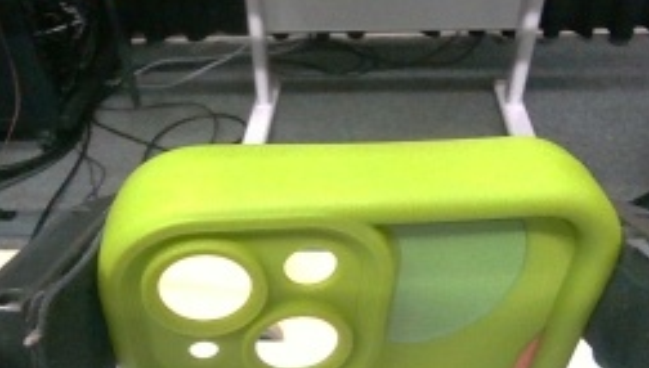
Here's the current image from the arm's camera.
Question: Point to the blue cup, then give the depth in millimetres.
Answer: blue cup not found

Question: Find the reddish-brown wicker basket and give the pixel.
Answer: not visible

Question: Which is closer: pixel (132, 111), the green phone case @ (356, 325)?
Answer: the green phone case @ (356, 325)

